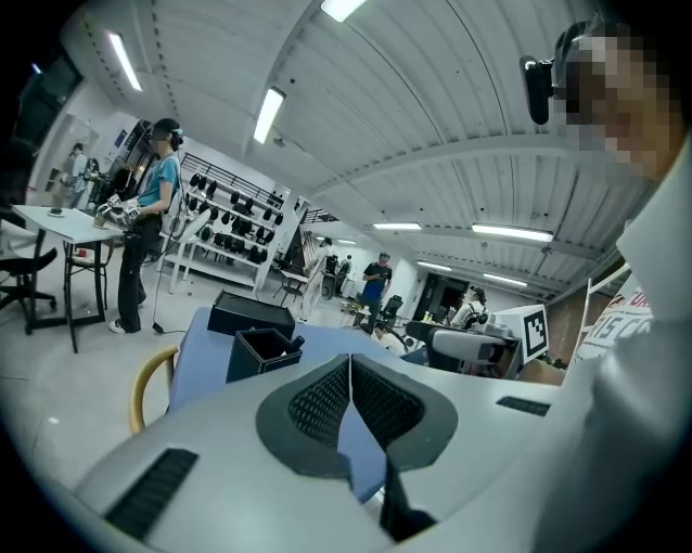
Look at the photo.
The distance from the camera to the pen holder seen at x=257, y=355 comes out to 0.21m.
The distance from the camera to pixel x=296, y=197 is 3.77m.
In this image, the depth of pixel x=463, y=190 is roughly 1.92m.
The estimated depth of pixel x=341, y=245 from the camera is 5.41m.
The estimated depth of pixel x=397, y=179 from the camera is 2.42m.
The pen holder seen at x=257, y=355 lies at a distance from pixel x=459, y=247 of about 4.83m.
